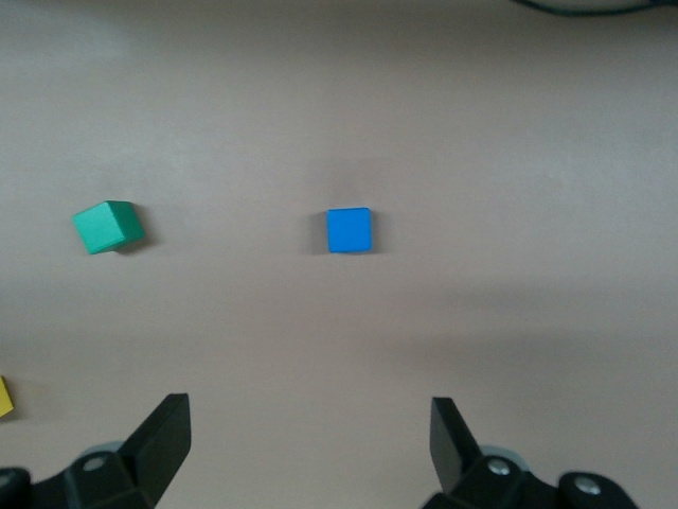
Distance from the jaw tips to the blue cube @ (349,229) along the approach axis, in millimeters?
approximately 314 mm
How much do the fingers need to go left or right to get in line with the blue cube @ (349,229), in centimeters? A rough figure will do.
2 cm to the right
